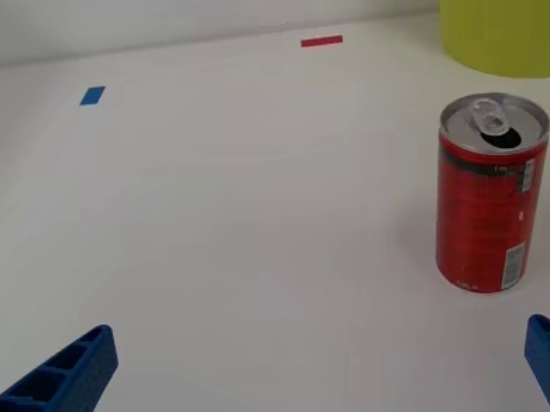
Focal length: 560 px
Could you tell me whether the can at <494, 195> would fit into a gap 3.5 cm wide? Reply YES or NO.
NO
Please, the length of the can at <494, 195>? (in centimetres)
10.9
I'd like the distance from the camera to the can at <494, 195>. (in centimetres)
26.6
